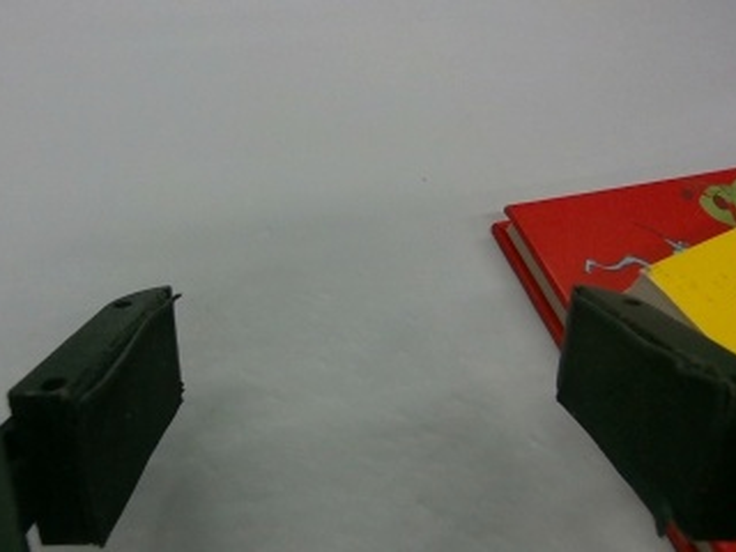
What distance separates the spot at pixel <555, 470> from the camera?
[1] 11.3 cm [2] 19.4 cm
1
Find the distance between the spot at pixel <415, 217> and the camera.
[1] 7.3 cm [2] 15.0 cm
2
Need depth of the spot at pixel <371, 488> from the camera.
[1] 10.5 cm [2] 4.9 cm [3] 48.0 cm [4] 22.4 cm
1
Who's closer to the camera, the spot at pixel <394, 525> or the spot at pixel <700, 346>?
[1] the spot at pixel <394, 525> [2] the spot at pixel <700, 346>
2
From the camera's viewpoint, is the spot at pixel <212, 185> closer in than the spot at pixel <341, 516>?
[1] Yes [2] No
2
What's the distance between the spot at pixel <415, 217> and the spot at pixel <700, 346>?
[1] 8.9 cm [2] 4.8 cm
1
